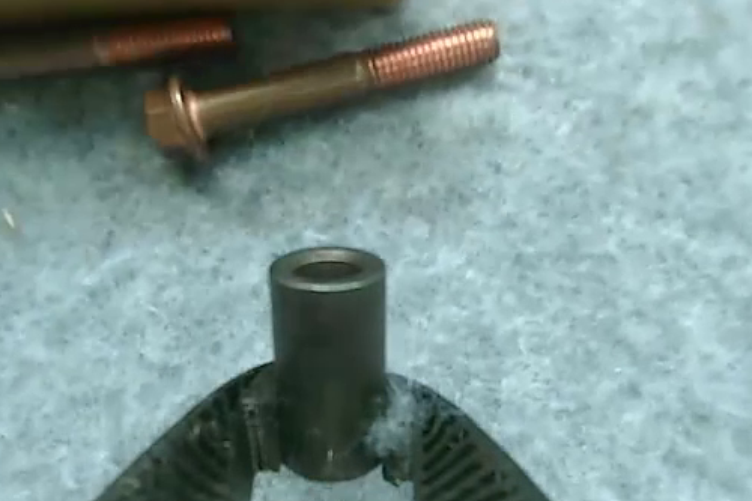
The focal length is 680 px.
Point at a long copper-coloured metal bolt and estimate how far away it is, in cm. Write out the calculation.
Pixel: (184, 119)
Edges: (147, 126), (487, 62)
Apparent size = sqrt((487 - 147)**2 + (126 - 62)**2) = 346 px
Physical size ~ 7.3 cm
Depth = focal length * physical size / apparent size = 680 * 7.3 / 346 = 14.3 cm
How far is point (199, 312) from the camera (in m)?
0.152
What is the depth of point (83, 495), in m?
0.153
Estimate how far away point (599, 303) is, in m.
0.142
